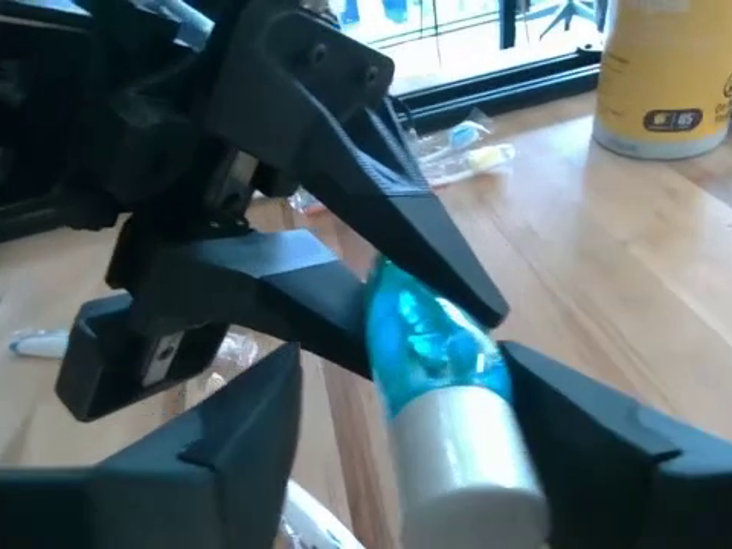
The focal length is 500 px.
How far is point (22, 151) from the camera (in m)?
0.11
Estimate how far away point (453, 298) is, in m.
0.11
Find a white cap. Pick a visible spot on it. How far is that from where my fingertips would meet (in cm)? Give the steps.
Where the fingertips would meet: at (407, 358), depth ≈ 10.9 cm
White cap: at (464, 444), depth ≈ 7.2 cm
Forward = object depth − fingertip depth = 7.2 − 10.9 = -3.7 cm
Right of the fingertips ≈ 0.5 cm
Down from the fingertips ≈ 0.6 cm
Distance = √(forward² + right² + down²) = √((-3.7)² + 0.5² + 0.6²) = 3.8 cm
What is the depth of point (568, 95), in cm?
54.0
